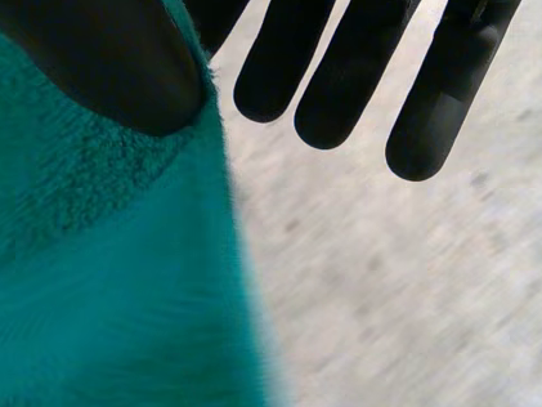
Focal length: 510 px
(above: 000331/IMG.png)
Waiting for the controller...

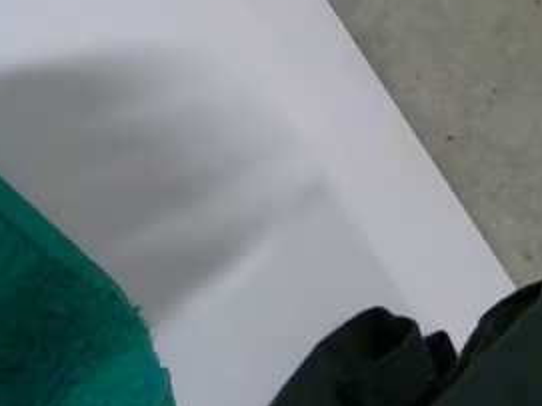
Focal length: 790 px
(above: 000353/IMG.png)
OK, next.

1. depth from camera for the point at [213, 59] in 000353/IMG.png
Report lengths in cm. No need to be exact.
35 cm
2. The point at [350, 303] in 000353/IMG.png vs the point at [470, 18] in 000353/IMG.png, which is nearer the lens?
The point at [350, 303] in 000353/IMG.png
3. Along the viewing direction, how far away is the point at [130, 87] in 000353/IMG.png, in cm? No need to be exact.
29 cm
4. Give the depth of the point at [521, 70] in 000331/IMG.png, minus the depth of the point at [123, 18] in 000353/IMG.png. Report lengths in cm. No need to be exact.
19 cm
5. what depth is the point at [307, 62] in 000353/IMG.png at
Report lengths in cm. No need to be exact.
44 cm
